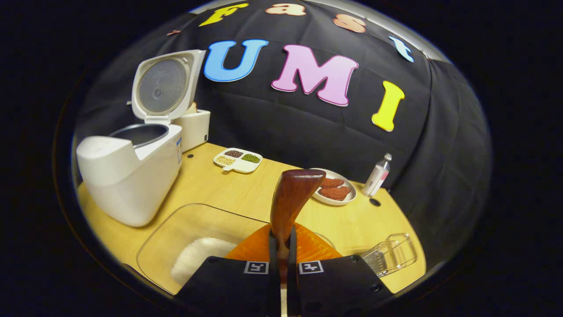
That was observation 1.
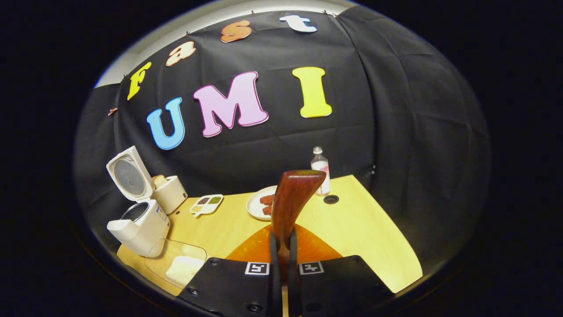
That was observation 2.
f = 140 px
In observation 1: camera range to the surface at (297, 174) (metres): 0.09
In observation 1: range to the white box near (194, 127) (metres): 0.48
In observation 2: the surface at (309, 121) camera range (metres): 0.63
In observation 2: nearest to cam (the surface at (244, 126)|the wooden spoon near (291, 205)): wooden spoon near (291, 205)
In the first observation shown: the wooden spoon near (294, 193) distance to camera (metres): 0.09
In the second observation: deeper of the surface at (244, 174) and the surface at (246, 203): surface at (244, 174)
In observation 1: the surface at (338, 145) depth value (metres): 0.63
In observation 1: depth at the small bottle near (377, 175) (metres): 0.42
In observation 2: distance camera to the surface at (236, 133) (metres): 0.65
